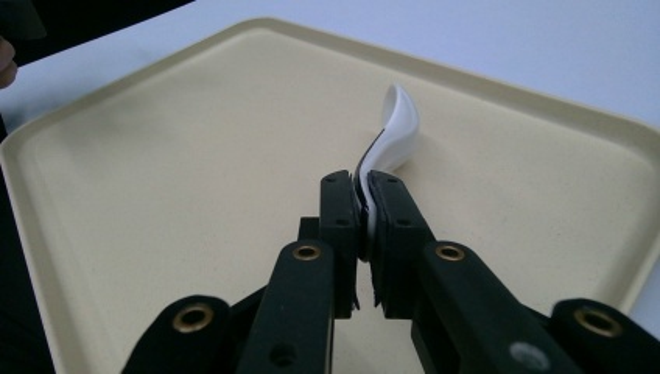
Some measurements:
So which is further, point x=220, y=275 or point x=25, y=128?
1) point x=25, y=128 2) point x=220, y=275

1) point x=25, y=128

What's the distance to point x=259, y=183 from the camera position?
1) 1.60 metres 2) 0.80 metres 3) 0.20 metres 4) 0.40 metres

3) 0.20 metres

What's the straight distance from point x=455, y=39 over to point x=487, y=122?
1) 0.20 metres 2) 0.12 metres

2) 0.12 metres

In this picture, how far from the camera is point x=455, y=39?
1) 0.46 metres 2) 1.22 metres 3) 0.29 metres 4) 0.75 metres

3) 0.29 metres

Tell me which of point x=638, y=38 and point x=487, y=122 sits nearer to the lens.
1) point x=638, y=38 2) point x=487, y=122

2) point x=487, y=122

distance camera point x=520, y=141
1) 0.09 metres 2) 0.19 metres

2) 0.19 metres

